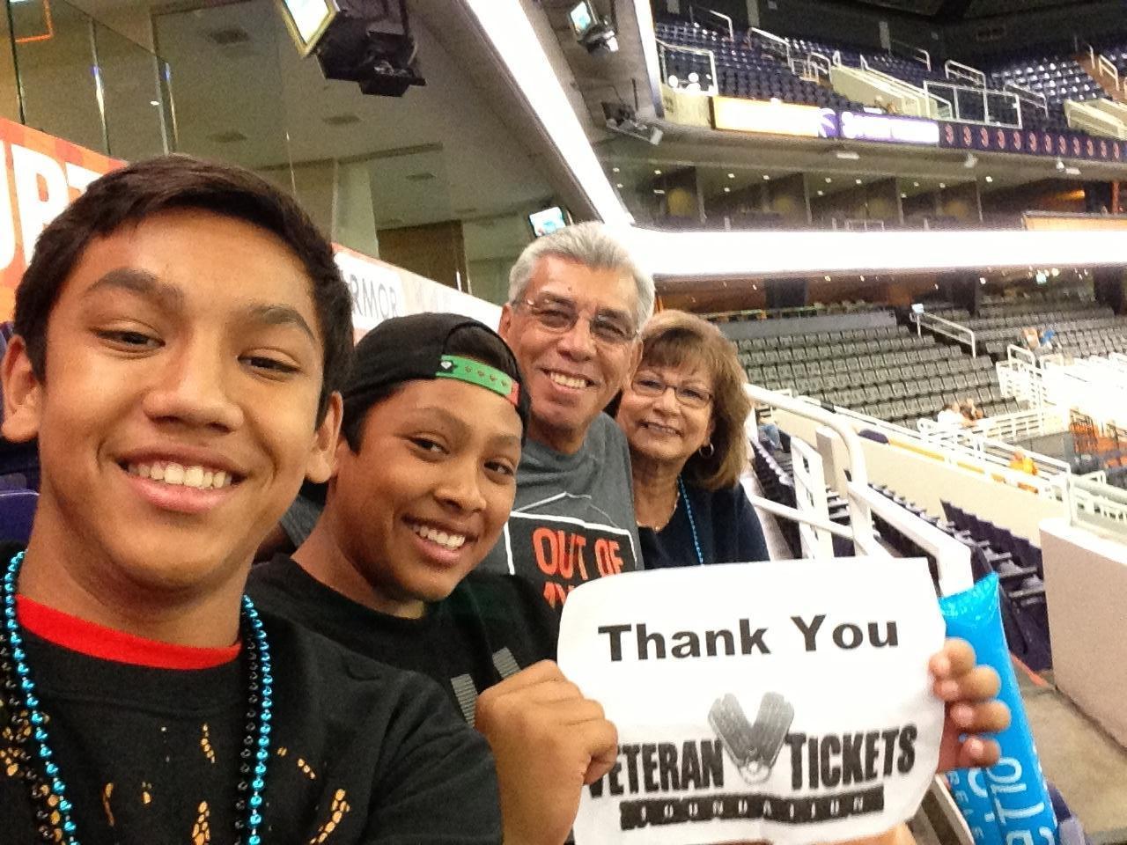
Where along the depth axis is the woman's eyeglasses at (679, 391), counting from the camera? 1.557 meters
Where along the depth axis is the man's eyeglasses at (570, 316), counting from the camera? 1.352 meters
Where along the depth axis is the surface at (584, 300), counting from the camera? 1.348 meters
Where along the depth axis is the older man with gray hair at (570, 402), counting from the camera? 1.300 meters
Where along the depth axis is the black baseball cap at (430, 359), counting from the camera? 1.015 meters
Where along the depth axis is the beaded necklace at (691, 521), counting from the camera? 1.595 meters
